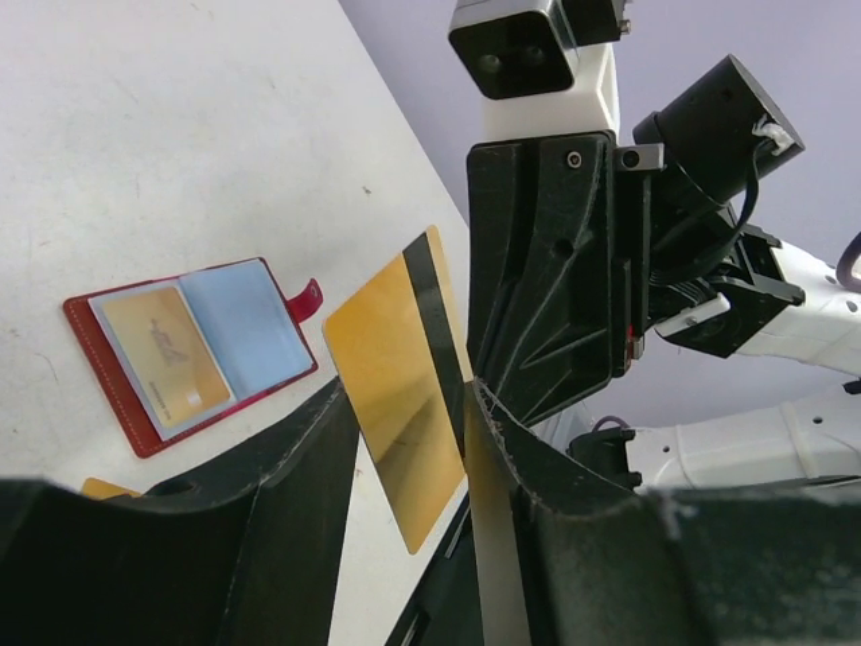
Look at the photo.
Query: Of the right or left border of the picture, which does the gold credit card near (180, 384) sit nearer to?
Result: left
Query: After spinning the image a half circle, would the card holder near (219, 303) lie right or left of centre?
Result: right
Query: Is a left pan the correct fix for the wallet near (186, 349) being off-centre?
Result: yes
Query: Scanning the camera image from right to left, does the wallet near (186, 349) show up earlier than the gripper?
Result: no
